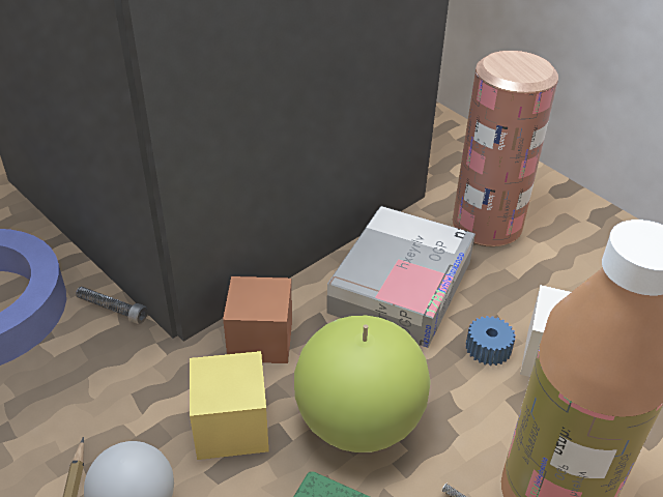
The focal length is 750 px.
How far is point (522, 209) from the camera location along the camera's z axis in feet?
1.746

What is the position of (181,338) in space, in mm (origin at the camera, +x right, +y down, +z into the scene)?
(-94, 56, 475)

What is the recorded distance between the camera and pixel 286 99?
0.432 metres

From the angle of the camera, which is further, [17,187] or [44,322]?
[17,187]

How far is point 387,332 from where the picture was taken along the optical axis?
39.3 centimetres

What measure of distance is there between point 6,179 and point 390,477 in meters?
0.395

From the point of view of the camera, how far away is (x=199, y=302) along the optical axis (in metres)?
0.467

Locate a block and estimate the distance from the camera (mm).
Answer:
[259, 317], 441 mm

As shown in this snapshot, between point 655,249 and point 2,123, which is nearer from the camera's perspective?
point 655,249

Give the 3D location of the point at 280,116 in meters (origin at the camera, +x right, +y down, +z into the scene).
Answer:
(-0.030, -0.076, 0.435)

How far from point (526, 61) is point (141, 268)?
0.279 m

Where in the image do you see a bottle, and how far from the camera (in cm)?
[601, 371], 29.9 cm

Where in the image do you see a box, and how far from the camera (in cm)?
[402, 272], 48.6 cm

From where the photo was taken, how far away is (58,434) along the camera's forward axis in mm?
422

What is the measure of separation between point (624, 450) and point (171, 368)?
0.262 meters

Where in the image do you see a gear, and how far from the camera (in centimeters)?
[490, 341], 46.0 centimeters

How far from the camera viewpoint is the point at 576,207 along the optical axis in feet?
1.935

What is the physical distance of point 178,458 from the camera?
411 millimetres

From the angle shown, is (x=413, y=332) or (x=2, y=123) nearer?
(x=413, y=332)

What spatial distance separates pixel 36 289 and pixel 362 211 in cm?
22.4

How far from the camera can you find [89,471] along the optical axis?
14.37 inches
